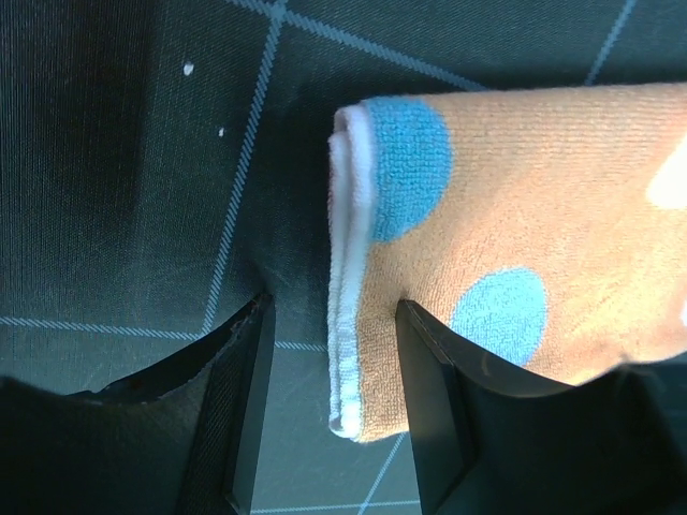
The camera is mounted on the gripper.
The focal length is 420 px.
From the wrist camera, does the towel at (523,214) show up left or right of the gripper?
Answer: right
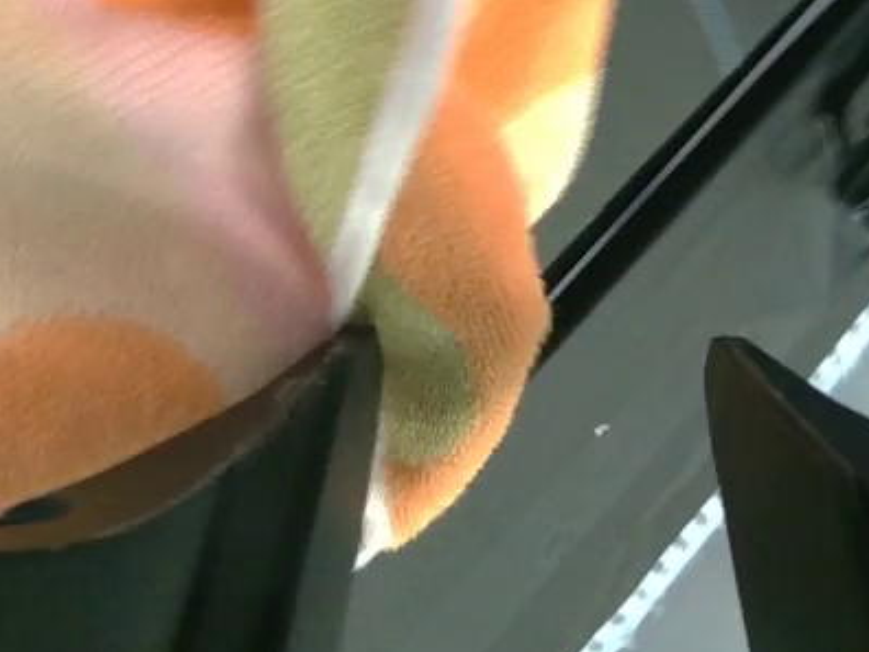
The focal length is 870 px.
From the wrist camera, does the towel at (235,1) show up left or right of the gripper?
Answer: left
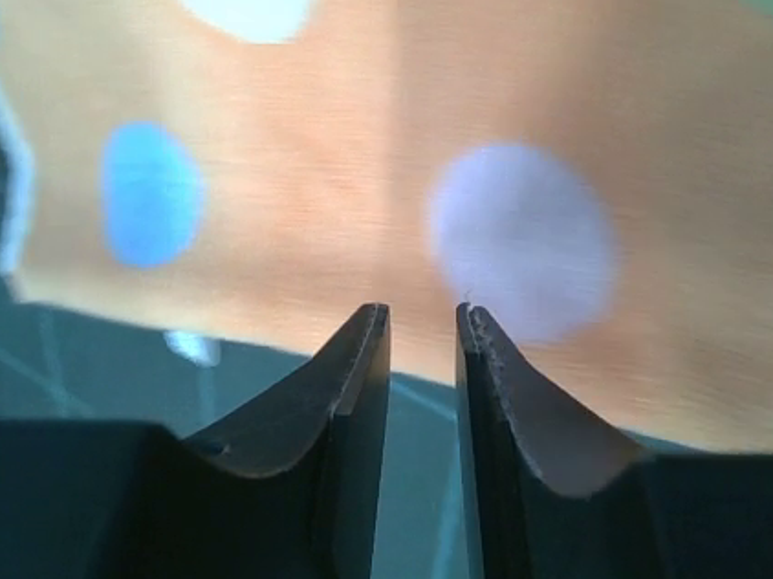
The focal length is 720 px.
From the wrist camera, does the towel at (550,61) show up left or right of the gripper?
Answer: right
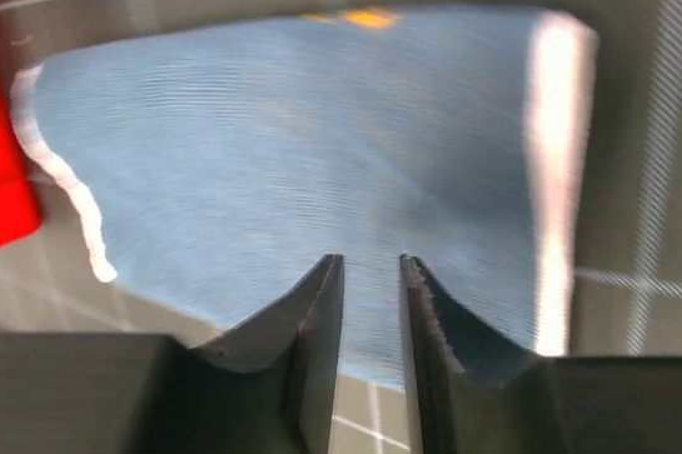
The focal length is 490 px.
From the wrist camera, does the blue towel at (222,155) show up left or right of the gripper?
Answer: left
